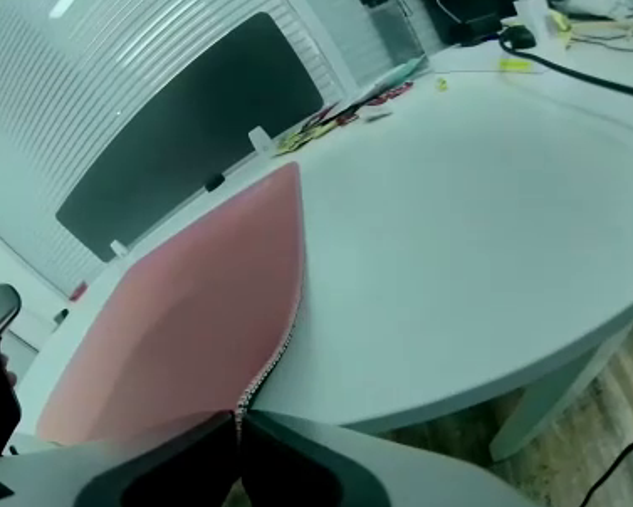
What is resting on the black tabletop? The tabletop is not black but white, and a pink sheet is among the things resting on it.
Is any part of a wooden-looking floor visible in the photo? Yes, it is.
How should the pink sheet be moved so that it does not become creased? It should be held gently by its edge and moved slowly so that it can lie flat.
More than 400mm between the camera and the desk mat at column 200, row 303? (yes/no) no
